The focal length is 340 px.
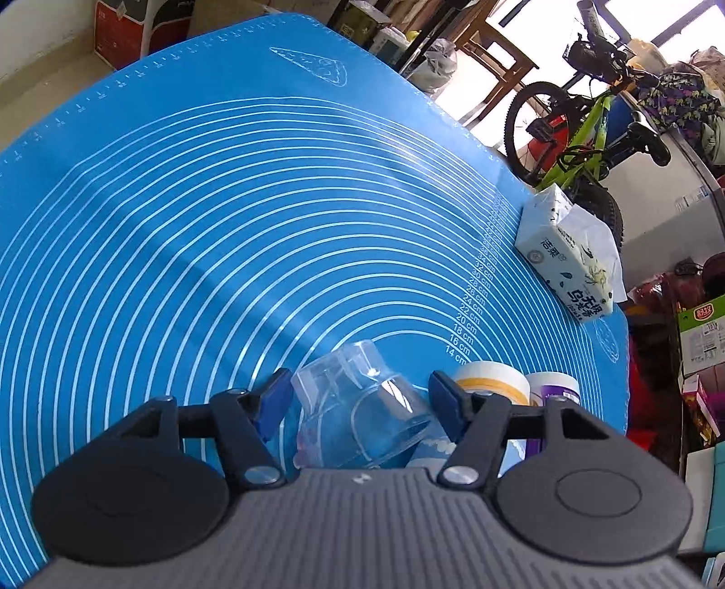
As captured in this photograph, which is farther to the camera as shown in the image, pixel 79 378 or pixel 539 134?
pixel 539 134

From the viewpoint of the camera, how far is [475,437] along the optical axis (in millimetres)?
76

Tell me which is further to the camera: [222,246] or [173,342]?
[222,246]

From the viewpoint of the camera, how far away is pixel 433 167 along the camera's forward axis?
29.4 cm

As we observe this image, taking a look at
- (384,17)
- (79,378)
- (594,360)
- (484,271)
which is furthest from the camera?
(384,17)

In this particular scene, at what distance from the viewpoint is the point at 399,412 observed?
0.14 metres

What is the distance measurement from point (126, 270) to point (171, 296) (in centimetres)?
3.0

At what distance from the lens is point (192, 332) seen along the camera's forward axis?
0.15 m

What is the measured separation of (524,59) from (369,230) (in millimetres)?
1582

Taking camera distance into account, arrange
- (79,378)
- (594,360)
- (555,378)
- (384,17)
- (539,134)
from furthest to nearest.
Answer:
(539,134), (384,17), (594,360), (555,378), (79,378)

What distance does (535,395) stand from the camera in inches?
7.89

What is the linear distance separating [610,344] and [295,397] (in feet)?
1.41

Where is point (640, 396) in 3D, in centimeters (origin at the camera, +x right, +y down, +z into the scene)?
(85.4, 30.1, 76.1)

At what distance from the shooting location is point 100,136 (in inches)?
5.94

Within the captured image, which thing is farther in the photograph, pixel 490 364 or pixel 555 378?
pixel 555 378

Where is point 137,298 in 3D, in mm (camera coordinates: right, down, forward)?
(-114, -1, 141)

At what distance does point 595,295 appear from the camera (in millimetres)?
298

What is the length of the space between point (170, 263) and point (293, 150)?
121 mm

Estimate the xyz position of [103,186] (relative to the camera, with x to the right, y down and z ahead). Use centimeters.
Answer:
(-15.3, -6.6, 14.5)

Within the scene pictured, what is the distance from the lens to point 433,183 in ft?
0.94

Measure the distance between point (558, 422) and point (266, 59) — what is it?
0.34 metres

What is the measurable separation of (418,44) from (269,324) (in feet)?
1.94

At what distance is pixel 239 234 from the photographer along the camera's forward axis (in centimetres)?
18.1
